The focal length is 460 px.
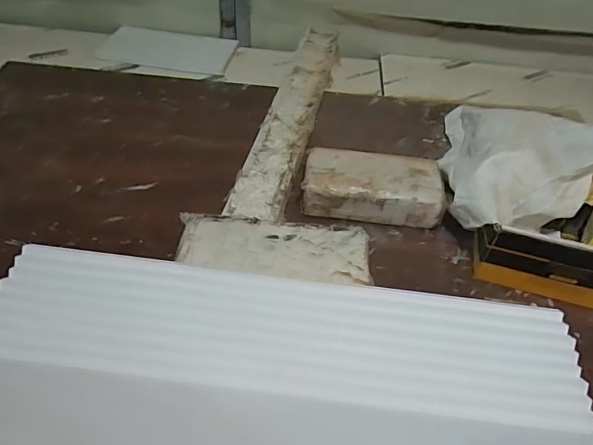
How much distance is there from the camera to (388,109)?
973mm

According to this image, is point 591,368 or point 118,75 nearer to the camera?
point 591,368

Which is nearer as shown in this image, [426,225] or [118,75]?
[426,225]

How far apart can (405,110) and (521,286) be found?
47.0 centimetres

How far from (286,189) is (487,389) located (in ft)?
1.28

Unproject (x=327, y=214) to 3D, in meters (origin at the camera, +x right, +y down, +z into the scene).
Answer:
(0.048, -0.013, 0.714)

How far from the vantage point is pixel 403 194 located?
685 mm

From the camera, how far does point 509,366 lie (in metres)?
0.46

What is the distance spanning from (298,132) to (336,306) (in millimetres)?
407

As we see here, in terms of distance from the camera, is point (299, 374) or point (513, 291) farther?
point (513, 291)

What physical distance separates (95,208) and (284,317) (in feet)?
1.26

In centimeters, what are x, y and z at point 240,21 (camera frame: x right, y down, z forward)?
(-13.8, -49.0, 113.3)

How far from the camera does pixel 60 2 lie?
1.20 meters

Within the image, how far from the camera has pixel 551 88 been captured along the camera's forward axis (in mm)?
1126

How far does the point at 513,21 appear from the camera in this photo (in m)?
1.14

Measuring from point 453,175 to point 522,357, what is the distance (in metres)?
0.32

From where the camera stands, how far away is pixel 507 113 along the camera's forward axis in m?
0.79

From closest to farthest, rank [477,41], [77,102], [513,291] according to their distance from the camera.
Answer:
[513,291] → [77,102] → [477,41]

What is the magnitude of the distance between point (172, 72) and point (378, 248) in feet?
2.15

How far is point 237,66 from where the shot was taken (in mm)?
1078

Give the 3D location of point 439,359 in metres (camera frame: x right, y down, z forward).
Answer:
(0.147, 0.141, 0.478)

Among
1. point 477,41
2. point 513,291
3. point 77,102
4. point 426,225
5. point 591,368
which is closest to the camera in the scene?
point 591,368

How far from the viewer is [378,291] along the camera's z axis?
0.50 meters
